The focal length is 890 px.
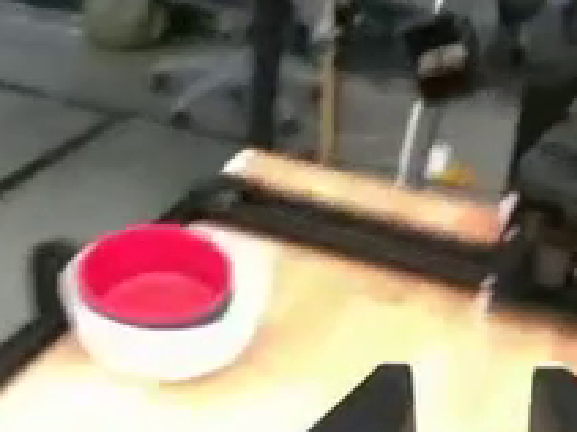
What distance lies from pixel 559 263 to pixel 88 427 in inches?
16.99

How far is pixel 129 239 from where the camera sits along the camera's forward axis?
0.745 m

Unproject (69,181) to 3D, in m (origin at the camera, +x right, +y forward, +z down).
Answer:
(-0.653, 2.775, -0.101)

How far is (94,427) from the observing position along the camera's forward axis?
2.167 ft

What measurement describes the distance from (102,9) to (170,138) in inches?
30.51

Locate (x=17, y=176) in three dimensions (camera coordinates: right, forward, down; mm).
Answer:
(-806, 2779, -117)

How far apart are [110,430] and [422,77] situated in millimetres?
339

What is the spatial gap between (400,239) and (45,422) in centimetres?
40.4

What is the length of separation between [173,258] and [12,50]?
10.386 feet

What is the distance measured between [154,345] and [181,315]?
30 mm

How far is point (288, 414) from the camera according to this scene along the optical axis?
68.5 centimetres

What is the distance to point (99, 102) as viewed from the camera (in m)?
3.311

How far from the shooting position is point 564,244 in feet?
2.562

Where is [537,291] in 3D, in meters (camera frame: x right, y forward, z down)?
(0.240, 0.829, 0.072)

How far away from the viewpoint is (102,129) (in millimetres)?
3124

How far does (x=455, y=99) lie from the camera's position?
60.3 centimetres

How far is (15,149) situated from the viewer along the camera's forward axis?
2929mm

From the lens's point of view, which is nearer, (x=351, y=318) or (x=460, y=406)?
(x=460, y=406)

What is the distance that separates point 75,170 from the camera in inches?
111.58
